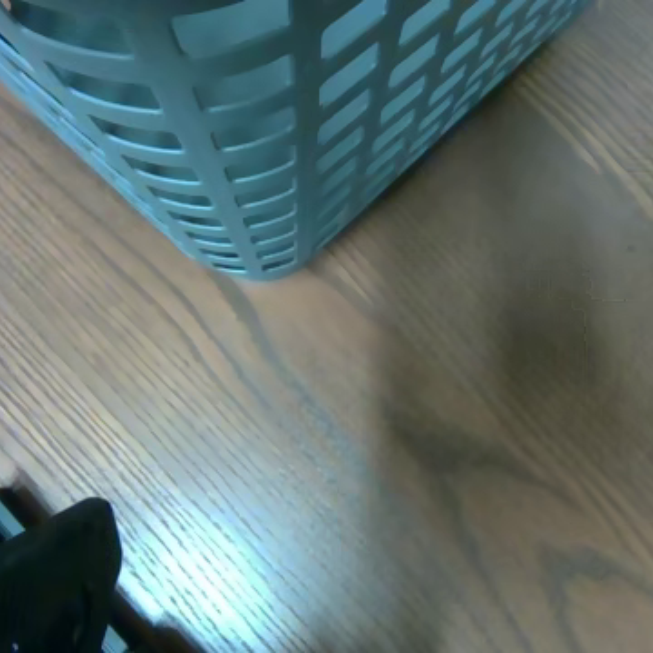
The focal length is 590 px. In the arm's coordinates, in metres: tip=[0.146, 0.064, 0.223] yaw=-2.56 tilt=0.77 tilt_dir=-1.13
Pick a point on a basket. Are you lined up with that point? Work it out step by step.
Basket: pixel (247, 109)
Spot straight below the gripper: (339, 520)
Gap right in the picture ≈ -0.036 m
Gap up in the picture ≈ 0.106 m
Picture right, in the arm's axes = (cos(yaw), sin(yaw)) = (cos(-2.56), sin(-2.56)) = (-0.836, -0.549)
Picture up, in the arm's axes = (-sin(yaw), cos(yaw)) = (0.549, -0.836)
Move = gap right × picture right + gap up × picture up = -0.036 × (-0.836, -0.549) + 0.106 × (0.549, -0.836) = (0.088, -0.069) m
Target = tip + move = (0.146, 0.064) + (0.088, -0.069) = (0.234, -0.005) m
Distance to move = √(0.088² + (-0.069)²) = 0.112 m
Lined up (within 0.02 m)? 0.112 ≥ 0.02, so no
